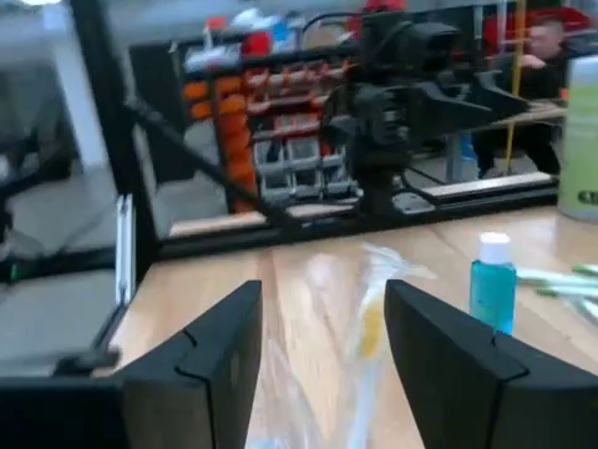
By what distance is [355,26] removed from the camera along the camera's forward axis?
19.90 inches

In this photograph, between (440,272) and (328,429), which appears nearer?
(328,429)

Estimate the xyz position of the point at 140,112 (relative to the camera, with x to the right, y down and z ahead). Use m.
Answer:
(-0.212, -0.149, 0.529)

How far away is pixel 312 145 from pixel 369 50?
1.72m

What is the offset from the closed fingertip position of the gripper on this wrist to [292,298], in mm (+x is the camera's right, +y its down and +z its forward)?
(-15, 65, 349)

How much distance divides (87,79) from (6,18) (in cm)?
453.8

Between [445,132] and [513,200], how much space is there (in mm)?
289

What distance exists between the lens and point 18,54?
12.719ft

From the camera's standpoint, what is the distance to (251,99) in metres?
2.20

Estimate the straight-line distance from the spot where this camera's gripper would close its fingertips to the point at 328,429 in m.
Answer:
0.21

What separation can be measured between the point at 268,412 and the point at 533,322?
0.25 metres

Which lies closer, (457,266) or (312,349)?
(312,349)

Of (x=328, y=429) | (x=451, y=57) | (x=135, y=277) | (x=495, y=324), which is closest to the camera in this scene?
(x=328, y=429)

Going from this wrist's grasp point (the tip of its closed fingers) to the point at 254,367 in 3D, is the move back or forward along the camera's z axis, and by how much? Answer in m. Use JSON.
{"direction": "back", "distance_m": 0.019}

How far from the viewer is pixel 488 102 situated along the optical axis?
434mm

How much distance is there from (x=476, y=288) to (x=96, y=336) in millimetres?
383

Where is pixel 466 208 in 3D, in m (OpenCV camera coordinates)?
(0.256, -0.024, 0.627)

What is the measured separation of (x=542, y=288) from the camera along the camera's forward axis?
1.354 ft

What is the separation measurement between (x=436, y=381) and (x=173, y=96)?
343.8 centimetres

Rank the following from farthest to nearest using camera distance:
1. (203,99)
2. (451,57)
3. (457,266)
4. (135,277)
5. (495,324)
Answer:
(203,99) → (135,277) → (457,266) → (451,57) → (495,324)

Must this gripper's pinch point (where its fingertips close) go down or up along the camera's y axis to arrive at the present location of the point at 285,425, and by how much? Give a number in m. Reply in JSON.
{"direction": "down", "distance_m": 0.125}

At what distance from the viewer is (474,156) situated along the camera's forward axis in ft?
9.77

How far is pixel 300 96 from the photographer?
211.9 centimetres

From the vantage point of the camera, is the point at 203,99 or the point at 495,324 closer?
the point at 495,324

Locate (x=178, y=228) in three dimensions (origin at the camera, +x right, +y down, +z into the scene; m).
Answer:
(-0.215, 0.008, 0.710)

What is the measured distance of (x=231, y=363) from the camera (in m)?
0.07

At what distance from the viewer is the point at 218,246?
599 mm
